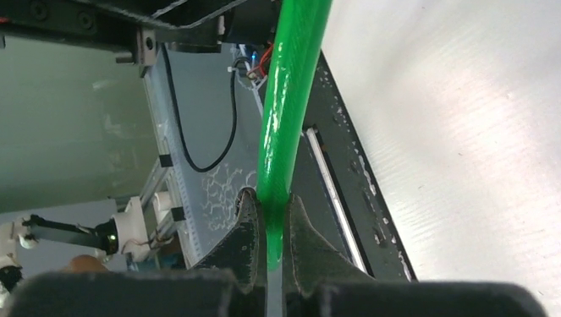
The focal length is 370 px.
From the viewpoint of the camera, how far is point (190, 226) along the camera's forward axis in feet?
2.403

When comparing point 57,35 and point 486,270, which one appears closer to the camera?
point 57,35

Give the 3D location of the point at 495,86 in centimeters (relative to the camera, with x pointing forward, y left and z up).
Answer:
(23.6, -14.0, 4.7)

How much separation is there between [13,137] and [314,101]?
4.963 feet

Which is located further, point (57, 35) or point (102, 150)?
point (102, 150)

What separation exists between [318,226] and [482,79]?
21.9 centimetres

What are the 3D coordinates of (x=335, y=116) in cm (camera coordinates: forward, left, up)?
(36.2, -5.4, 4.2)

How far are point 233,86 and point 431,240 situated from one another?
34.1 cm

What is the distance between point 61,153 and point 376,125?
1.655 m

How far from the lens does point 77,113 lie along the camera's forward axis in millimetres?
1481

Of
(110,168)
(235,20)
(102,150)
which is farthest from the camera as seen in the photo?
(110,168)

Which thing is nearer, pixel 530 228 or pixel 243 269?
pixel 243 269

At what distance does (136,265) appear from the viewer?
994 mm

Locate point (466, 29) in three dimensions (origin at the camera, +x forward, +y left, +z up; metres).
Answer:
(0.248, -0.127, 0.089)

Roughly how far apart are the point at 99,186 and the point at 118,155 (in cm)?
24.7

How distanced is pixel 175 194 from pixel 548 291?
2.322 ft

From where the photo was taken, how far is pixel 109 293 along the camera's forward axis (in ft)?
0.108

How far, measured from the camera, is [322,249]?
89 millimetres

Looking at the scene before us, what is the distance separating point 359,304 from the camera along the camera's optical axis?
0.032m

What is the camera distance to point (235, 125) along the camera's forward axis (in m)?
0.522

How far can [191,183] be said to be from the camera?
0.712m

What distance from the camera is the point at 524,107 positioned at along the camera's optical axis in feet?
0.732

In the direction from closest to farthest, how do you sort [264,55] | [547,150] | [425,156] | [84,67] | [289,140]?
[289,140] < [547,150] < [425,156] < [264,55] < [84,67]
